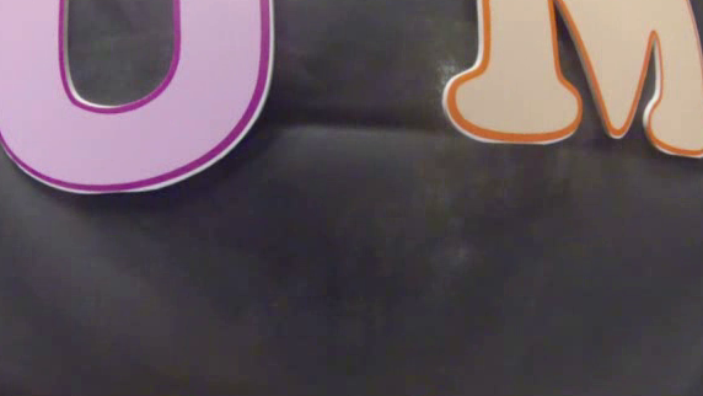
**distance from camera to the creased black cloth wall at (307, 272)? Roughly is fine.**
The depth is 29 cm.

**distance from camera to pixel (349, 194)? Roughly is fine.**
The depth is 27 cm.

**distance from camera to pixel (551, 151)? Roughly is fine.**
The depth is 27 cm.

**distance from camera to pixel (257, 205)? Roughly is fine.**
The depth is 27 cm.

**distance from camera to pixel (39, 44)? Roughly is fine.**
The depth is 23 cm.

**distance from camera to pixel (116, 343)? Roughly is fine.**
The depth is 30 cm.

